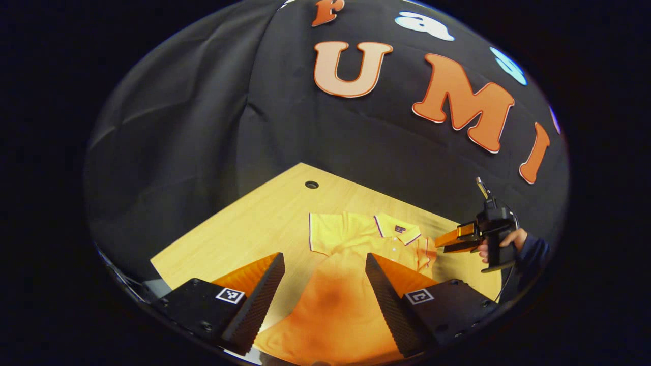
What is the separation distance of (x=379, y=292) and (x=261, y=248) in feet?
1.17

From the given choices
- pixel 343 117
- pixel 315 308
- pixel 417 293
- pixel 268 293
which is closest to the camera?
pixel 417 293

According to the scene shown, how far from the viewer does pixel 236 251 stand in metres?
0.34

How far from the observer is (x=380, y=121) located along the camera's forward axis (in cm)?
51.5

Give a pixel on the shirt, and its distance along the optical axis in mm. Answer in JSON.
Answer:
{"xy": [335, 305], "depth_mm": 257}

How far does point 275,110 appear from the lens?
2.143ft

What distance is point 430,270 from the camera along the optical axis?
33.9cm

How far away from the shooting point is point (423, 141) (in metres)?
0.48

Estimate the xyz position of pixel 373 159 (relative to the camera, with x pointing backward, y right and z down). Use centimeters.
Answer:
(-61.5, 18.9, -11.9)

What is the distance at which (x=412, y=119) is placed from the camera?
452 mm

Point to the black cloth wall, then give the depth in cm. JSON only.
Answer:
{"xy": [356, 138], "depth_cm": 59.5}

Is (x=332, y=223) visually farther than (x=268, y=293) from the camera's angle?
Yes

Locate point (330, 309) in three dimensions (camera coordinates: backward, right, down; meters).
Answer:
(-0.246, 0.011, 0.293)

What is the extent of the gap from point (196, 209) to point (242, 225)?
47.2cm

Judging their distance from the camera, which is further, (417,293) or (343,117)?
(343,117)

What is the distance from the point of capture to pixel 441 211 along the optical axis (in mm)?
564

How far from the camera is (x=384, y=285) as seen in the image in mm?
90

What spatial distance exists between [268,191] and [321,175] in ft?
0.92

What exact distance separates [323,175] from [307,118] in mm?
317
